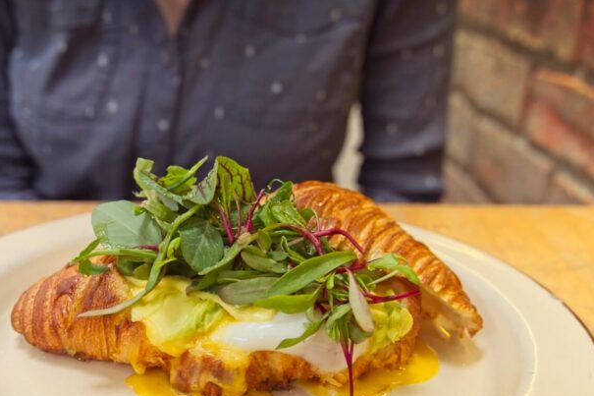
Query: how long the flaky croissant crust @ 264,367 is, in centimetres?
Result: 18.6 cm.
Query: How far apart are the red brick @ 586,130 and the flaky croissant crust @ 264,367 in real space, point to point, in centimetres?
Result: 46.6 cm.
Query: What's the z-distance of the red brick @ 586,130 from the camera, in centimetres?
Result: 75.1 cm.
